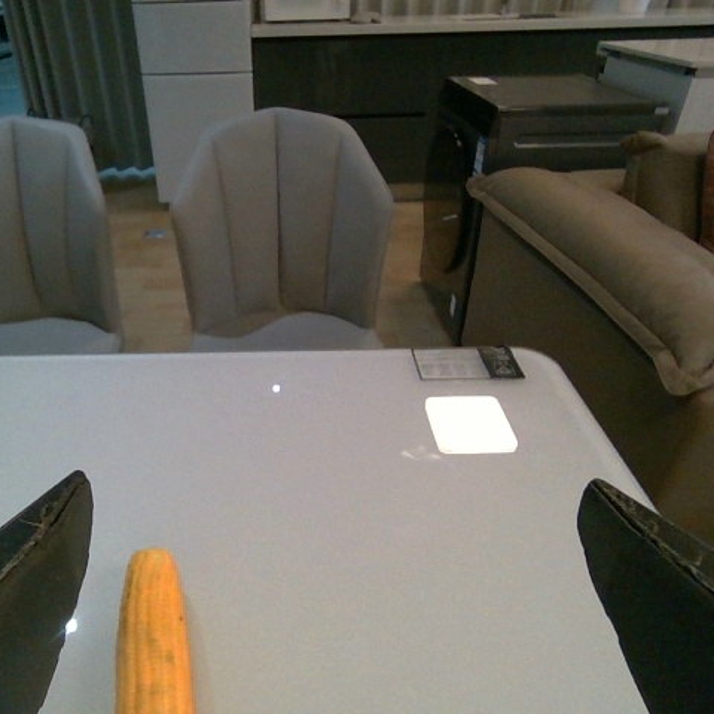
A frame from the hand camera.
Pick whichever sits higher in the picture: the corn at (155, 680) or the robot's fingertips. The robot's fingertips
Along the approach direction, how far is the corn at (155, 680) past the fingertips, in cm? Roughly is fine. Around 14 cm
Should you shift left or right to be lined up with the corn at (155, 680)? Left
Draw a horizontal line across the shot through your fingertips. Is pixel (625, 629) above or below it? Below
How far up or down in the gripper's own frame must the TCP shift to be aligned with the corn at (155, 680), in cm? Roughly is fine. Down 29 cm
